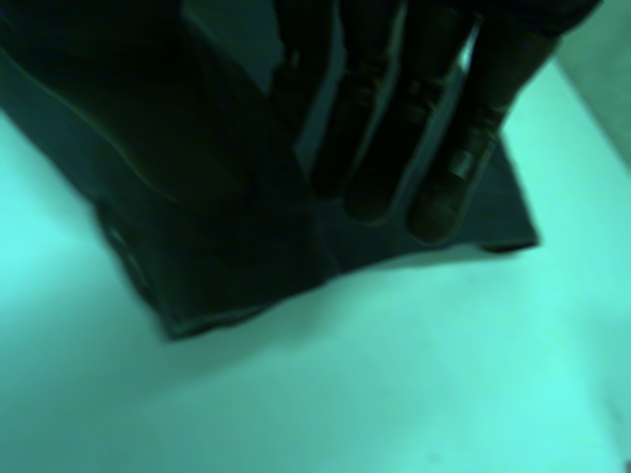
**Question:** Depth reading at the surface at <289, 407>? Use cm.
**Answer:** 18.5

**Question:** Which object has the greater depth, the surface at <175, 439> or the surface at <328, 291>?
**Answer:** surface at <328, 291>

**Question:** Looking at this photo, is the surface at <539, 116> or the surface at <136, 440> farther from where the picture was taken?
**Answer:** surface at <539, 116>

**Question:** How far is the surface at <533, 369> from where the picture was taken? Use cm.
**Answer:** 28.0

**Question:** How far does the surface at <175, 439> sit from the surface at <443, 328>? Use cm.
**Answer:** 17.3

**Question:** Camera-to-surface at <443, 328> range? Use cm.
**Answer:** 25.4

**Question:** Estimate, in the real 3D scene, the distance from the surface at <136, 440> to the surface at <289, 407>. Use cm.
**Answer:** 6.7

